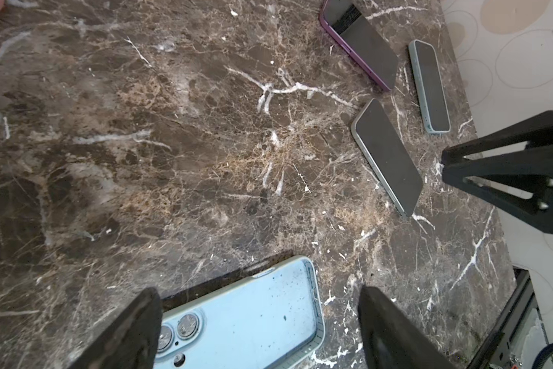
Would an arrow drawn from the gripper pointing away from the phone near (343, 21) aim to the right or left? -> left
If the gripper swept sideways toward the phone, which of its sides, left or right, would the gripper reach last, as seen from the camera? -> right
